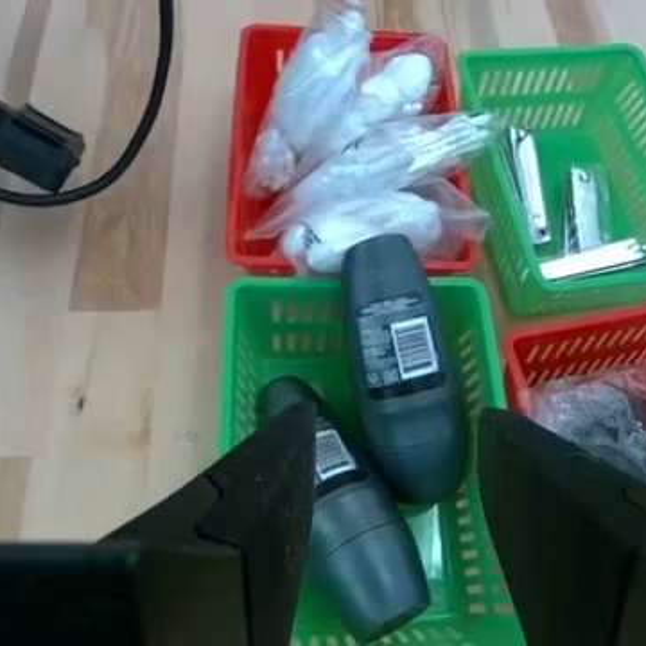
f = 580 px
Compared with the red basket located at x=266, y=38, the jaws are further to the right in the image.
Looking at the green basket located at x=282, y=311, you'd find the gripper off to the right in this shot.
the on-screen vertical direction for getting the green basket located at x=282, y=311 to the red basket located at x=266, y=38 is up
